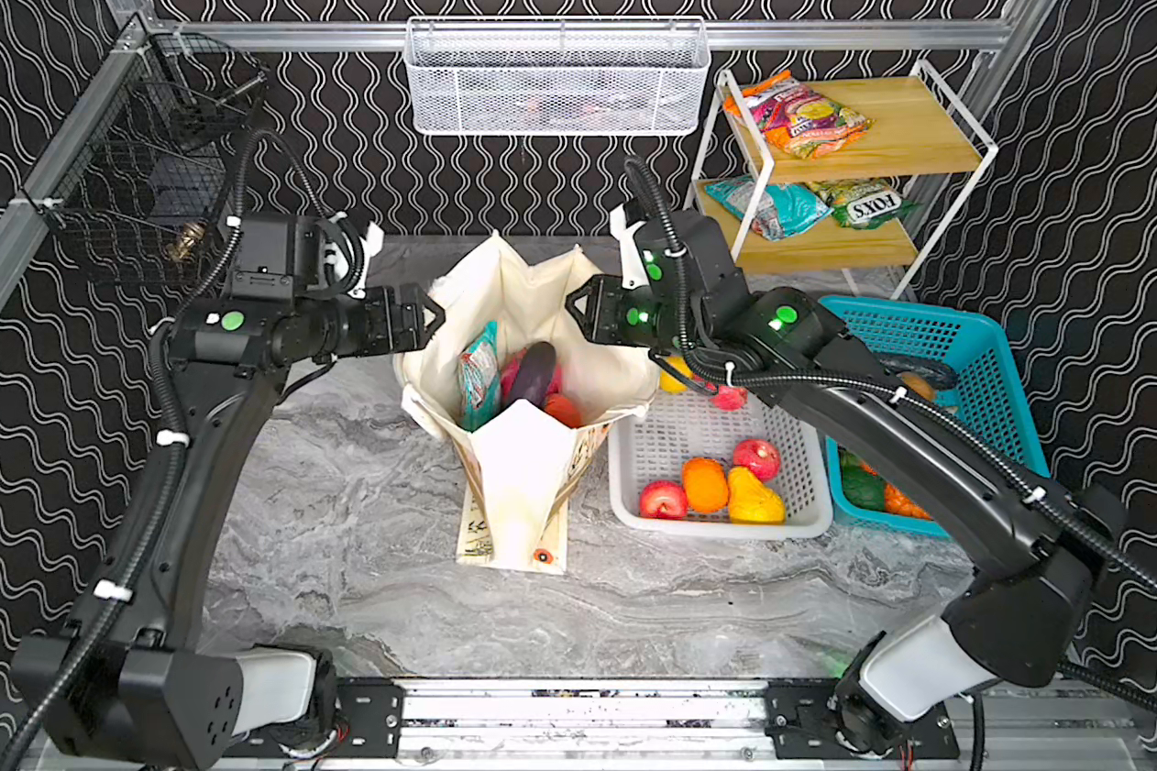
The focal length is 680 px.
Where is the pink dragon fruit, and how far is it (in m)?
(510, 368), 0.959 m
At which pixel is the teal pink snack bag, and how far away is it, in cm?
(479, 366), 87.5 cm
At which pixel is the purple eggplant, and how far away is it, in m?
(539, 361), 0.932 m
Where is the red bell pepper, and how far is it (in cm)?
(556, 403), 91.2 cm
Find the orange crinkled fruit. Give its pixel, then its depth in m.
(706, 479), 0.882 m
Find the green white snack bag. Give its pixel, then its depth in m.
(854, 202), 1.015 m
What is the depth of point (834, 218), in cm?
101.4
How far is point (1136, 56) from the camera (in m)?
0.759
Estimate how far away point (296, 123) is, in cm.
109.0
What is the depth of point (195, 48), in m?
0.942
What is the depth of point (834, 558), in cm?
87.9
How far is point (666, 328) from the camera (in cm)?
56.6
